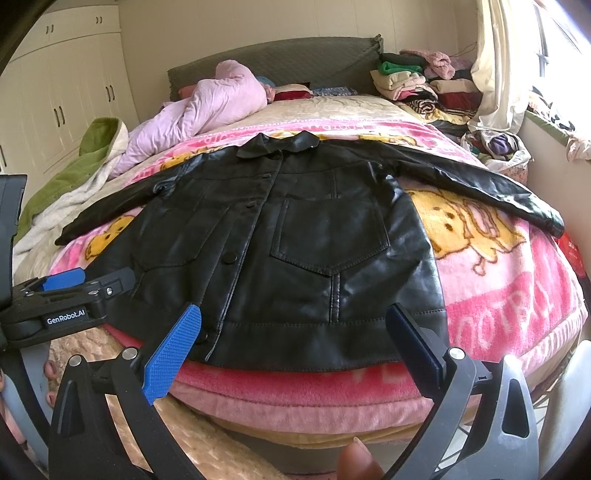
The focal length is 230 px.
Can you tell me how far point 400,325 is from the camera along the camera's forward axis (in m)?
0.092

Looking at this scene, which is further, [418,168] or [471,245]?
[418,168]

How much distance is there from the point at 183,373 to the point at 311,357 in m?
0.132

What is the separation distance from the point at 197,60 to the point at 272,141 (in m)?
2.220

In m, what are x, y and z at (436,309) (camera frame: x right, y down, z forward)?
(0.127, 0.060, 0.166)

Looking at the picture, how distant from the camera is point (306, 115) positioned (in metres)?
0.995

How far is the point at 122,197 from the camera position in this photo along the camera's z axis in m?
0.422

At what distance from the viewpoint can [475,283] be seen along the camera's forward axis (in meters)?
0.193

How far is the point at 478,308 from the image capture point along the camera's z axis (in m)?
0.173

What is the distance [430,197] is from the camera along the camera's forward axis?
1.025 ft

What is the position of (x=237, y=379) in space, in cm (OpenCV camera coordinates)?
(-5.2, 12.7, 17.7)

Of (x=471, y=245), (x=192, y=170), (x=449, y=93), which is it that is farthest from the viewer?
(x=449, y=93)

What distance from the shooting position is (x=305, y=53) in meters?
1.527

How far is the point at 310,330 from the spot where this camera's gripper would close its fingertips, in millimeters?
66

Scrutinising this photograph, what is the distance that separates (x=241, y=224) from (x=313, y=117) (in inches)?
33.30

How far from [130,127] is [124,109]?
0.272 metres

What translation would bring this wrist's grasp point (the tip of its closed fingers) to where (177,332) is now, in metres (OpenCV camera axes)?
(-0.051, 0.003, -0.046)

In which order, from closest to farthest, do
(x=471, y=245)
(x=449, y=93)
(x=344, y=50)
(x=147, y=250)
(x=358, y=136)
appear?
(x=471, y=245) → (x=147, y=250) → (x=358, y=136) → (x=449, y=93) → (x=344, y=50)

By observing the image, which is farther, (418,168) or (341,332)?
(418,168)

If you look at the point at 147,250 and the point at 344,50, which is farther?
the point at 344,50

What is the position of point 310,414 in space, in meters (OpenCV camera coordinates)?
(0.015, 0.155, 0.160)

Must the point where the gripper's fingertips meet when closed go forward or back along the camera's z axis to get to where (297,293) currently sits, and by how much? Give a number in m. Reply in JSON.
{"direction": "forward", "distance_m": 0.080}

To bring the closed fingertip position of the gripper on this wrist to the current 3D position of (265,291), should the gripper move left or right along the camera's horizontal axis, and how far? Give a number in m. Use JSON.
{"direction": "left", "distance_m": 0.028}

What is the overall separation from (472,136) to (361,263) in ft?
5.457

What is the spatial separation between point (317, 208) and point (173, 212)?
248 mm

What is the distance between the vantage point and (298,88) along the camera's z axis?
1609 millimetres

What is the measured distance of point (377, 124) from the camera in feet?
2.334
